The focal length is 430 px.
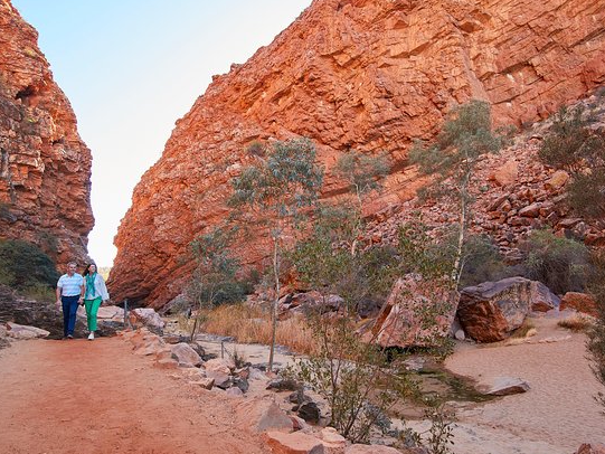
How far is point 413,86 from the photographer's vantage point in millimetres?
32461

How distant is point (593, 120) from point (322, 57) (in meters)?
19.2

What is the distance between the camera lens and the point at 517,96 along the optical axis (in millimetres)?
32548

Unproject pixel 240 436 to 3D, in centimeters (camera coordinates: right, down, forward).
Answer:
(-49, 164, 331)

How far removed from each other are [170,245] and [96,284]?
24.0 m

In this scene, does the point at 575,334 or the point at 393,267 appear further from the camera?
the point at 575,334

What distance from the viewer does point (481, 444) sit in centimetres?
585

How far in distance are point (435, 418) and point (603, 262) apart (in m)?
4.14

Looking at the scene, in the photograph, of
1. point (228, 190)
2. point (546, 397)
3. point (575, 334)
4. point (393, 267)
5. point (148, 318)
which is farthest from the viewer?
point (228, 190)

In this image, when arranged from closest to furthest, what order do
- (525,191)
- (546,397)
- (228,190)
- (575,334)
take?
1. (546,397)
2. (575,334)
3. (525,191)
4. (228,190)

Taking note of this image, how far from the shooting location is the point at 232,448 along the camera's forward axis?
3047mm

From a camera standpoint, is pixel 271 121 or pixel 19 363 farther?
pixel 271 121

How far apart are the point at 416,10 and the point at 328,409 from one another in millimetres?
34438

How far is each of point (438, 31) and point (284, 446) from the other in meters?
35.5

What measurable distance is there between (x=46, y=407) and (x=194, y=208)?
29.4 m

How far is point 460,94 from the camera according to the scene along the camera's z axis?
104 feet

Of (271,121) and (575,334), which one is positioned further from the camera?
(271,121)

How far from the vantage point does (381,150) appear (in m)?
32.2

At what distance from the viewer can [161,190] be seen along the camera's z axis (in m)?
35.4

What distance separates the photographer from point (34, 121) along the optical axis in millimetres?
31335

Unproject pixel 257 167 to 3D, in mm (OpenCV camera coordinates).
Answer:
(-1225, -1617, 11475)

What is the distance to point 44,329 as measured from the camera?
10.9 metres

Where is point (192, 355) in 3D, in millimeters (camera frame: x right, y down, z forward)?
(-1797, 2090, 6861)
